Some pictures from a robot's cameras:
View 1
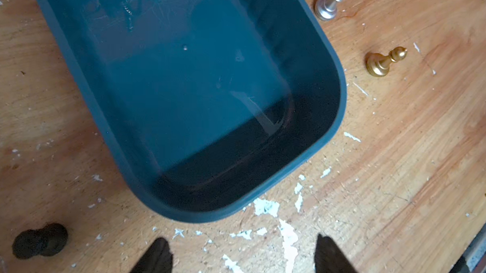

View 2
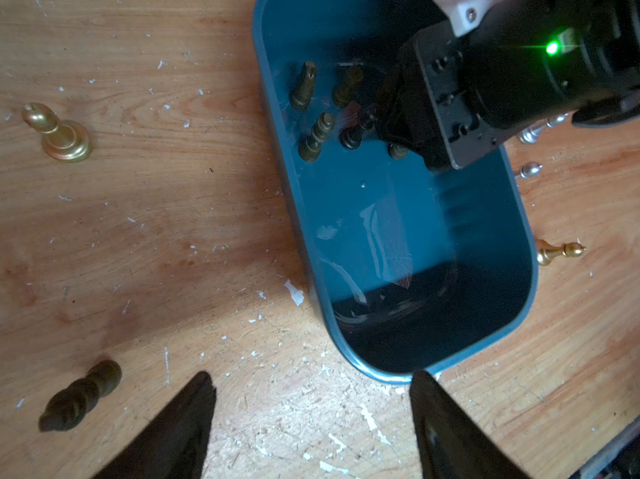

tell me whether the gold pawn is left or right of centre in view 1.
Right

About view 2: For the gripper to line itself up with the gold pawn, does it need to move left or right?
Left

